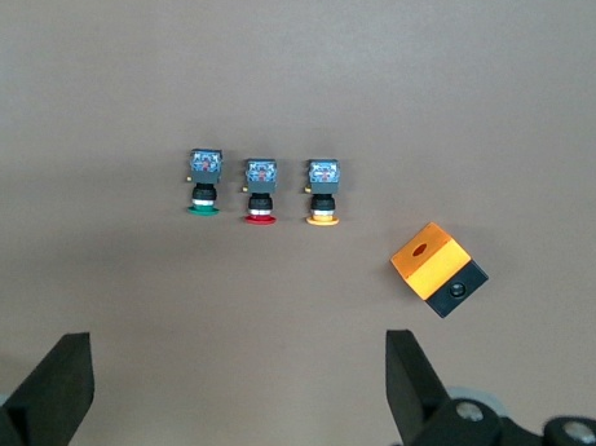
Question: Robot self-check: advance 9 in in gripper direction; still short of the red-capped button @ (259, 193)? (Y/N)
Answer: Y

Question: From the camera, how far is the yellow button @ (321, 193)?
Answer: about 23.5 in

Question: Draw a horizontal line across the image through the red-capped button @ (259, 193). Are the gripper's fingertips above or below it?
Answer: below

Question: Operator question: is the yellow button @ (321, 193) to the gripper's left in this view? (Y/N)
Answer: N

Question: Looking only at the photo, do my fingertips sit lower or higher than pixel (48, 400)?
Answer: higher

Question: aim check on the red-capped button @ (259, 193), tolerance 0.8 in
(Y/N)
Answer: N

